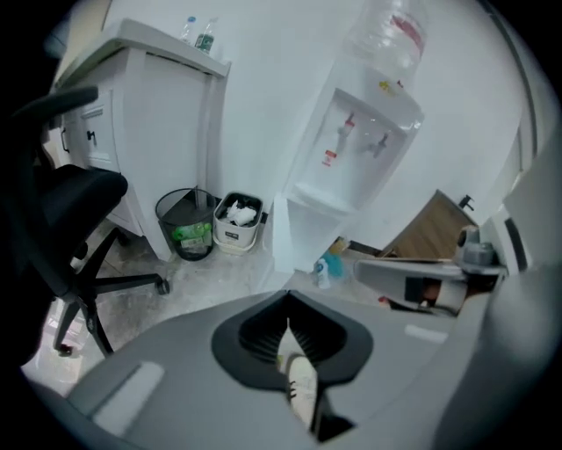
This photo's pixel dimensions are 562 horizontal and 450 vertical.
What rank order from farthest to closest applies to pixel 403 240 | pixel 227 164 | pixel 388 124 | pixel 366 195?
pixel 403 240
pixel 227 164
pixel 366 195
pixel 388 124

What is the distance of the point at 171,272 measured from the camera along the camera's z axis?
1.563 ft

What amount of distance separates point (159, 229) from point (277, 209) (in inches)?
18.64

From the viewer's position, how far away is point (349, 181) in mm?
383

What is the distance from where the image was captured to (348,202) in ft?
1.402

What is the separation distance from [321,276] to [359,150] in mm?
573

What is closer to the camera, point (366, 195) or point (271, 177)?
point (366, 195)

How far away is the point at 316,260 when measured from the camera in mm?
630

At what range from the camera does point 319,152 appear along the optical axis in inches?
13.51

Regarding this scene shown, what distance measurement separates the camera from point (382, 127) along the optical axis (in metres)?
0.257

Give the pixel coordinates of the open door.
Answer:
(284, 236)

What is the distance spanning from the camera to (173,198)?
1.576 ft

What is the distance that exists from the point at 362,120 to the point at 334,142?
0.099m

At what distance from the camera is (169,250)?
1.658 ft

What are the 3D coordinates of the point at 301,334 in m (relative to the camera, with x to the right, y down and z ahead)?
(0.014, 0.082, 0.082)

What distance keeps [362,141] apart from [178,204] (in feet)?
3.033

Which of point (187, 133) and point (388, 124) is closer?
point (388, 124)

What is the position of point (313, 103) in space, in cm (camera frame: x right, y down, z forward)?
(12.6, -48.8, 41.3)
